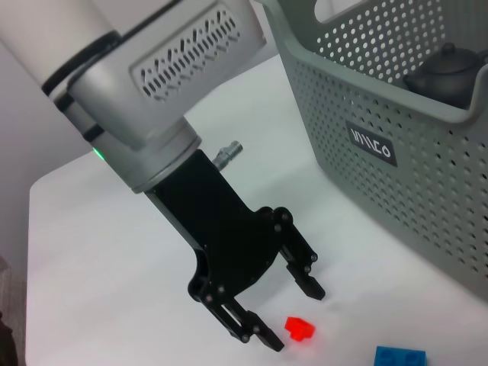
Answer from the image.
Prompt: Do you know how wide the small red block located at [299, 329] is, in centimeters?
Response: ~2.2 centimeters

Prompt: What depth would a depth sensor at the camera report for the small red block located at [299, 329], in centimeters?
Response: ~34.7 centimeters

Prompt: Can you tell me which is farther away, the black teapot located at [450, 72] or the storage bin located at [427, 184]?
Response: the black teapot

